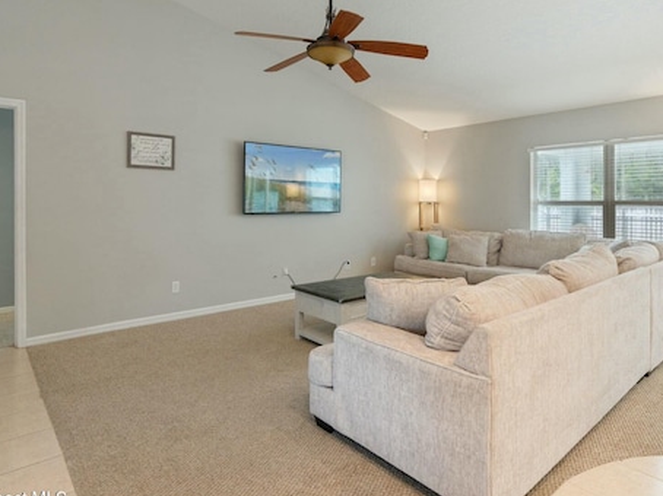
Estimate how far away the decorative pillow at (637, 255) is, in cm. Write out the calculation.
Edge pixels: (616, 262), (658, 249)
Physical size ≈ 30.8 cm
Size in pixels = sqrt((658 - 616)^2 + (262 - 249)^2) = 44 px
Focal length ≈ 410 px
Depth = focal length * physical size / size in pixels = 410 * 30.8 / 44 = 287.0 cm
